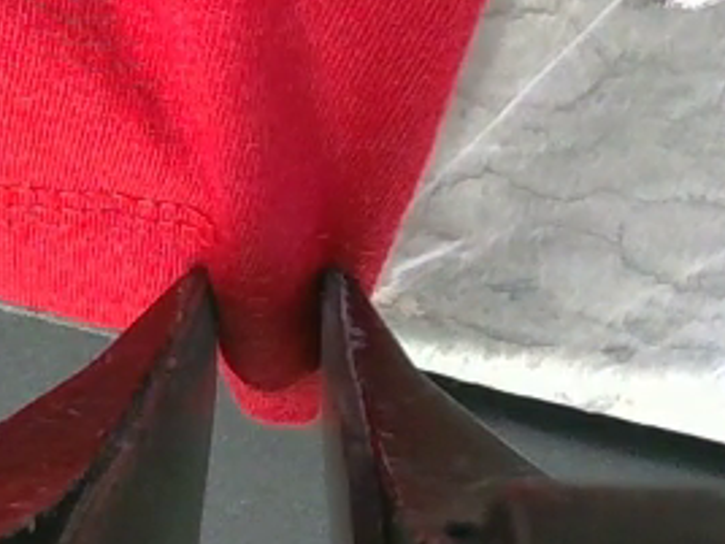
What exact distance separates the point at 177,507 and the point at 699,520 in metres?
0.100

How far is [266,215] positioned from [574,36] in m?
0.042

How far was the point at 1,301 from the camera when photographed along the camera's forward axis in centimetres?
16.4

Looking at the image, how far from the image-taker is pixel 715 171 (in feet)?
0.419

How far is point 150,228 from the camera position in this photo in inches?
5.55

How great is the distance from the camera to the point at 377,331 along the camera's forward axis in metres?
0.121

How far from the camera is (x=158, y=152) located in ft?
0.433

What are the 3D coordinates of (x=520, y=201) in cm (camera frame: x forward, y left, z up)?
(13.5, -2.0, 0.9)

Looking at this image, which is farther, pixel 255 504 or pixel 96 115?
pixel 255 504

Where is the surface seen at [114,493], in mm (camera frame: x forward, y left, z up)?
(89, 21, -18)

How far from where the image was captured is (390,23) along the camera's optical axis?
0.116m

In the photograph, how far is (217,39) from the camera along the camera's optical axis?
0.114 metres

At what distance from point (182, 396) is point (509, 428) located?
0.195 feet

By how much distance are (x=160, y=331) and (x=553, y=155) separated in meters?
0.051

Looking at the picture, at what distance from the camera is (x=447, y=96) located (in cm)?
12.3

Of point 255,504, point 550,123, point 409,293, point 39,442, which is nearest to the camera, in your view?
point 39,442

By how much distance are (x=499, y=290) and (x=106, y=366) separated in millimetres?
59

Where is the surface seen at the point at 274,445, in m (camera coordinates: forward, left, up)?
(0.177, 0.015, -0.028)

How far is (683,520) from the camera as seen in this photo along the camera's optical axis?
3.5cm

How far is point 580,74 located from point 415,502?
63 millimetres

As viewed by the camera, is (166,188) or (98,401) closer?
(98,401)

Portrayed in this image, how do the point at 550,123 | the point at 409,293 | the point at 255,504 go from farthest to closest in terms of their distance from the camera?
the point at 255,504 → the point at 409,293 → the point at 550,123
